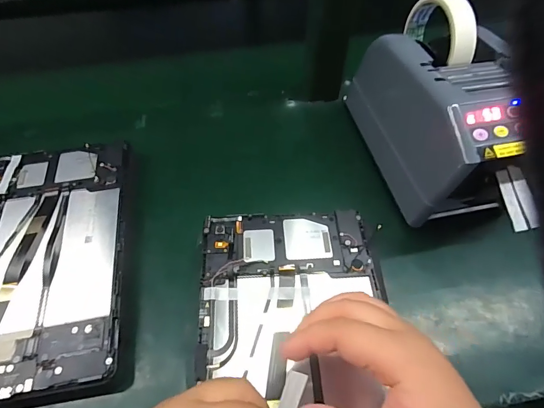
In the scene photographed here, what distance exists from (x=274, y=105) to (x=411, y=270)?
10.06 inches

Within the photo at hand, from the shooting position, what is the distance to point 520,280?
0.346m

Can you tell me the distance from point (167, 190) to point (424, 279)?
0.264 m

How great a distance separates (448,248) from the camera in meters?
0.369

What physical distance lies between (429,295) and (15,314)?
35.5cm

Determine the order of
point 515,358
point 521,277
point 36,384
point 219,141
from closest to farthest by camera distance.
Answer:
point 36,384 → point 515,358 → point 521,277 → point 219,141

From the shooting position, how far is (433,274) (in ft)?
1.158

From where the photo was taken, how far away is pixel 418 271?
35.5 cm

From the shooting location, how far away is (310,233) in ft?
1.112

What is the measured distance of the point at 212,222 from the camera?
1.119 ft

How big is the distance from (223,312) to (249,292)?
26 mm

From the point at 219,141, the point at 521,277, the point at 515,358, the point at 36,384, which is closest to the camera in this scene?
the point at 36,384

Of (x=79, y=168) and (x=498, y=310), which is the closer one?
(x=498, y=310)

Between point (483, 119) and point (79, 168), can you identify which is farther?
point (79, 168)

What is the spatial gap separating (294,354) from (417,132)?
220 millimetres

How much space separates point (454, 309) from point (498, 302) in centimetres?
4.0

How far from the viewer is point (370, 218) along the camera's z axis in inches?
15.00

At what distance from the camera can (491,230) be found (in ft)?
1.225

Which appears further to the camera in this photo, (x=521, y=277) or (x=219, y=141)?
(x=219, y=141)

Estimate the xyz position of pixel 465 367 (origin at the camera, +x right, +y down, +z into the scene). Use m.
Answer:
(0.155, 0.129, 0.307)

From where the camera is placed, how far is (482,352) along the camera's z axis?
0.311 meters

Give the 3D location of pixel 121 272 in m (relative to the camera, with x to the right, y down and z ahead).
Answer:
(-0.132, 0.059, 0.323)

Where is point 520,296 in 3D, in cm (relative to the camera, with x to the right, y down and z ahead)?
(22.2, 8.2, 33.7)
